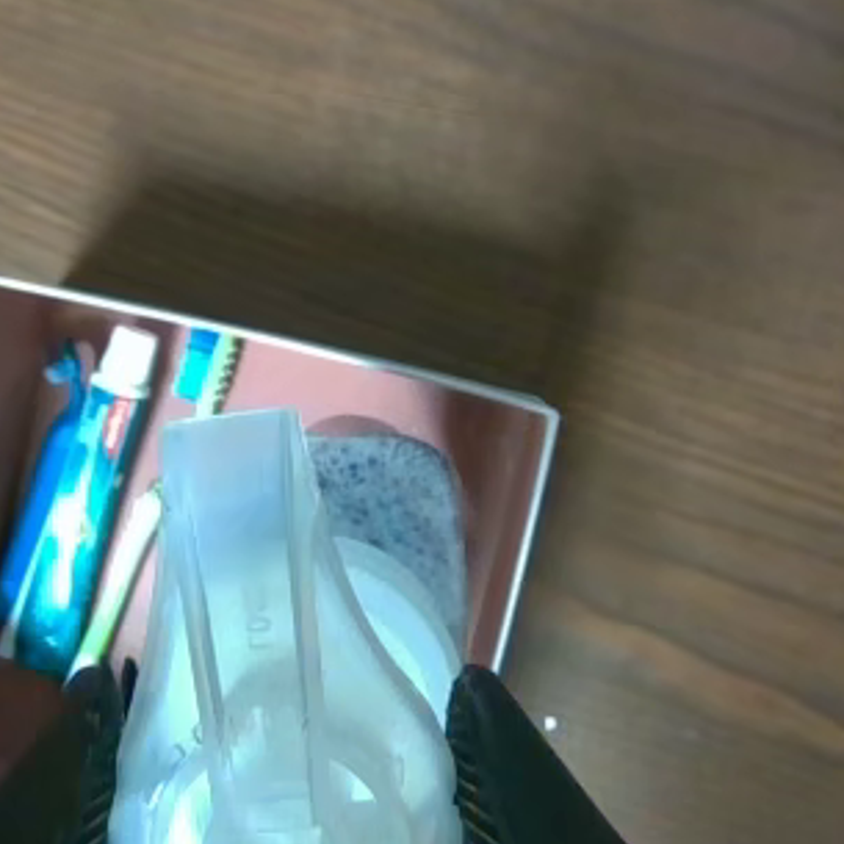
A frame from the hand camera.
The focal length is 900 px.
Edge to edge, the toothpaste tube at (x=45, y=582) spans 3.2cm.
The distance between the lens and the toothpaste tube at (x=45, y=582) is 34.4cm.
